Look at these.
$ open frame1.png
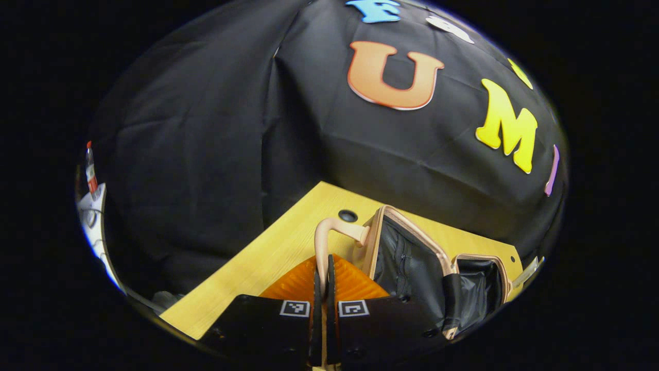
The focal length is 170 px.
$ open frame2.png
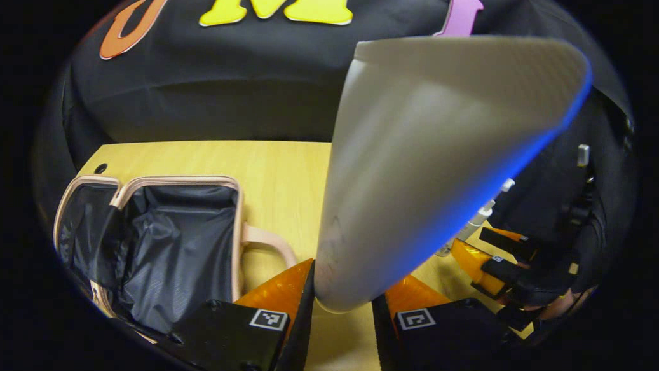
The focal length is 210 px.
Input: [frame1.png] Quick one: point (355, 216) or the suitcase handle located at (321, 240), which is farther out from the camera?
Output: point (355, 216)
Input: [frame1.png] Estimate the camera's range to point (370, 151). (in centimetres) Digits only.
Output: 45.4
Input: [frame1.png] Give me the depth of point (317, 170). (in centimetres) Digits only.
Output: 54.0
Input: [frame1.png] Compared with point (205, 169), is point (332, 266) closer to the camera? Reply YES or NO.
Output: YES.
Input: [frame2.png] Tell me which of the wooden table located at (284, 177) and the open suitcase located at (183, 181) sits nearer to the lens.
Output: open suitcase
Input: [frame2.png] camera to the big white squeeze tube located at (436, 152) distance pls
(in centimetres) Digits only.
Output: 3.5
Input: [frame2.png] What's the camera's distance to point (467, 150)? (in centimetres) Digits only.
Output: 3.1
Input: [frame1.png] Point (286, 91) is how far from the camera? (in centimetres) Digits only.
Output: 42.7
